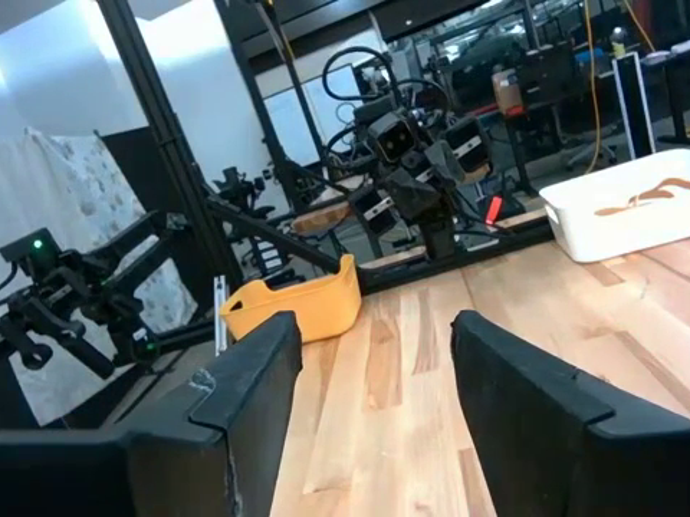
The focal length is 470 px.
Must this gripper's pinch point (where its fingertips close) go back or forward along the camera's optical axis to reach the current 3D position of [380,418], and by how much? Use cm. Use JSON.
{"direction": "forward", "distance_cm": 33.8}

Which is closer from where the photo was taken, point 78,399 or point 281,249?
point 281,249

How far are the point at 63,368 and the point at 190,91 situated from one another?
236.3 centimetres

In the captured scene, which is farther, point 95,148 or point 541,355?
point 95,148

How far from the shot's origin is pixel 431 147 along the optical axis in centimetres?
56.9

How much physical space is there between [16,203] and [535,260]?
308.4 cm

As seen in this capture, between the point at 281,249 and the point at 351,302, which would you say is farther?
the point at 281,249

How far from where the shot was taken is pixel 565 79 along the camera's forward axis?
356.8cm

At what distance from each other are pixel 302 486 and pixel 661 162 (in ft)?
2.10

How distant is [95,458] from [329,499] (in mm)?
379

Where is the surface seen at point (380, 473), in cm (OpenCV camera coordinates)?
(2.8, 17.3, 37.6)

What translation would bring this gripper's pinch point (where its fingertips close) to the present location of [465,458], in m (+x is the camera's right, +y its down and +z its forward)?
(0.083, 0.136, 0.250)

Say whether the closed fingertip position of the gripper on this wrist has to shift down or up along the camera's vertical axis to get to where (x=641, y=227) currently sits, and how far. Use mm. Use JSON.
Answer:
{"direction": "up", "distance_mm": 56}

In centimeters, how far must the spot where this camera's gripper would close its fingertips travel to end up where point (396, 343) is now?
48.2

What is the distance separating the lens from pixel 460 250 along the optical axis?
754mm

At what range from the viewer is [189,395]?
6.6cm

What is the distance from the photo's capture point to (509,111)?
3609 millimetres

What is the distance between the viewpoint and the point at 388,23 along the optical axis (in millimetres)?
4132

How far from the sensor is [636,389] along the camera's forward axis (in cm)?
36.4

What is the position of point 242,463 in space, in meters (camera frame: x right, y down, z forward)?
(-0.014, 0.027, 0.062)

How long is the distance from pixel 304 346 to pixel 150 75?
18.99 inches

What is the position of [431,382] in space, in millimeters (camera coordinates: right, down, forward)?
(87, 125, 471)

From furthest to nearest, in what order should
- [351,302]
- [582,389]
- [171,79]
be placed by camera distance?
[171,79] → [351,302] → [582,389]

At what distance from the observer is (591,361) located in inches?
16.38

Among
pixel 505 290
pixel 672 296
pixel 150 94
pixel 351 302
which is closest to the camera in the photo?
pixel 672 296

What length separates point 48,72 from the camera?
3480 mm

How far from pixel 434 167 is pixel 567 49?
362.9cm
